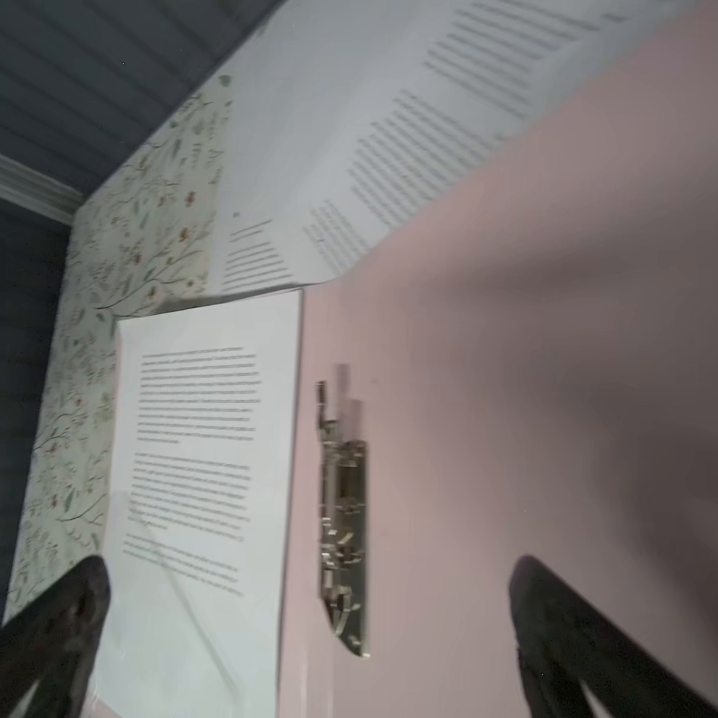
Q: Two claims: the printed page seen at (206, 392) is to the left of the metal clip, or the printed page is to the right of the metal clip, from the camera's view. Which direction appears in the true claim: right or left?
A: left
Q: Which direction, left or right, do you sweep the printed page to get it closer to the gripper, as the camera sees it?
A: right
